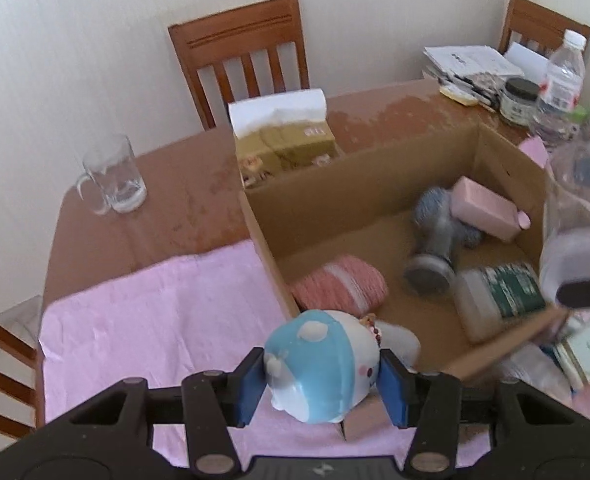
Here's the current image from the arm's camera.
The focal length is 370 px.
Who is nearer to the camera, pixel <525, 274> or the table at <131, 234>? Use a full sentence. (Use n/a if it's out of view.)

Comparing pixel <525, 274> with the table at <131, 234>, the nearer to the camera is pixel <525, 274>.

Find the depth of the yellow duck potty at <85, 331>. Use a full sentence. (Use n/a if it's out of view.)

n/a

how far apart pixel <233, 158> and pixel <129, 336>
Use a full sentence.

distance from pixel <233, 158> to pixel <129, 336> is roughly 12 in

